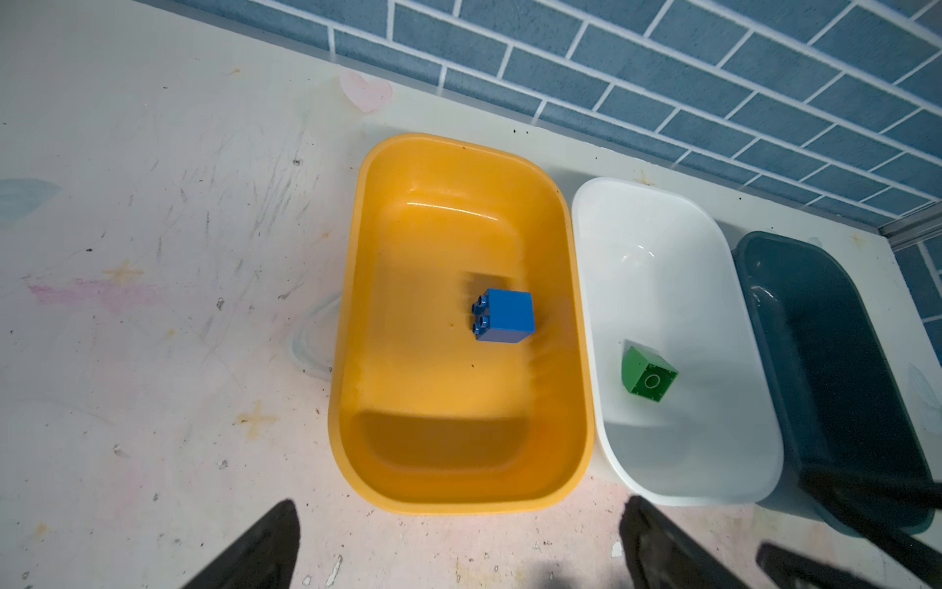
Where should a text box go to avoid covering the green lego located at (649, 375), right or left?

left

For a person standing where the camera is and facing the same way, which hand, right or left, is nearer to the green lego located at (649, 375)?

right

